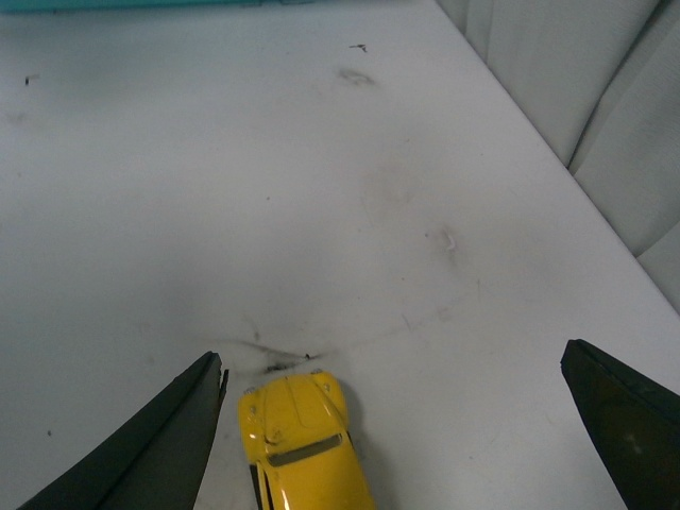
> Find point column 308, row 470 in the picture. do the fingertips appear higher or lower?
Higher.
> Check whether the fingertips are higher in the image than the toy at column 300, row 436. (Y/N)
Y.
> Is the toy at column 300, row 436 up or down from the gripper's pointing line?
down
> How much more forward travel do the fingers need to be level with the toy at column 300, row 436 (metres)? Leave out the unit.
0.031
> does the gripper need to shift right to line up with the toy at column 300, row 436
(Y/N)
N.
